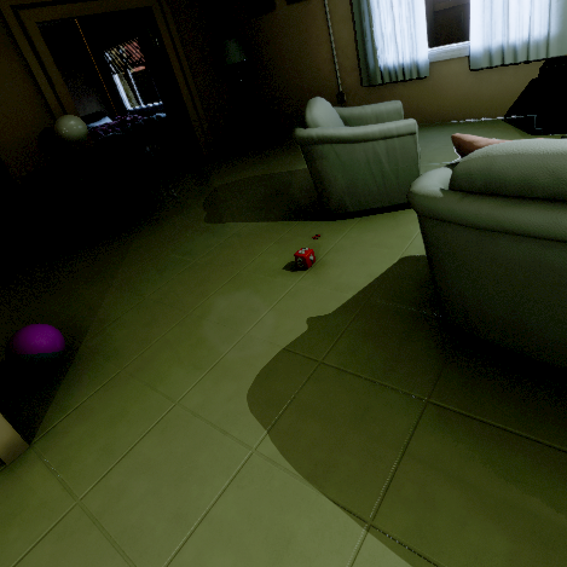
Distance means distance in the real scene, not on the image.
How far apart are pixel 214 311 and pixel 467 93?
3862 mm

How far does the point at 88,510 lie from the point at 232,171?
4171mm

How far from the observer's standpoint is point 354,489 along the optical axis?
1.38 m

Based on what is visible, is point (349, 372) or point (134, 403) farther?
point (134, 403)

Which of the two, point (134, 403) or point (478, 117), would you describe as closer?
point (134, 403)

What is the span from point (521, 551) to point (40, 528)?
63.9 inches

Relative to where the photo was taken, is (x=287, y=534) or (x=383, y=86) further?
(x=383, y=86)

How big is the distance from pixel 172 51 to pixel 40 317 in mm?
4019

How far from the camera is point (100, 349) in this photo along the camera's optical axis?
2400 mm

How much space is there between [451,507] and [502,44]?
433 cm

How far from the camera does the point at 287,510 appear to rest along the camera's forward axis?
54.1 inches

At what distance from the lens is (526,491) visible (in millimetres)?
1242

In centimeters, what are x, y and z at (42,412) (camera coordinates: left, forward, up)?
(124, 207, -65)

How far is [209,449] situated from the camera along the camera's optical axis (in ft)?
5.40

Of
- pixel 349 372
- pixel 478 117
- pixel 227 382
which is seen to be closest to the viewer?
pixel 349 372

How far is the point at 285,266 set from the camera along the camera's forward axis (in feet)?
8.74

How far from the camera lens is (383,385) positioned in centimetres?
168

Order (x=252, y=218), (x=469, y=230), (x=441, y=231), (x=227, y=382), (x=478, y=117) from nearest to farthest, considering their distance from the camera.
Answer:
(x=469, y=230) → (x=441, y=231) → (x=227, y=382) → (x=252, y=218) → (x=478, y=117)

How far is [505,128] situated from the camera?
383 cm

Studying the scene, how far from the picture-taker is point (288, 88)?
5.52 m

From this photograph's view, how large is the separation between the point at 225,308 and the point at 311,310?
56 cm

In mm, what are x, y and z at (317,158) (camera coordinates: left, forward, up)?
(-246, 2729, 913)

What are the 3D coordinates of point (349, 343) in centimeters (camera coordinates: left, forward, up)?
(-32, 192, -28)
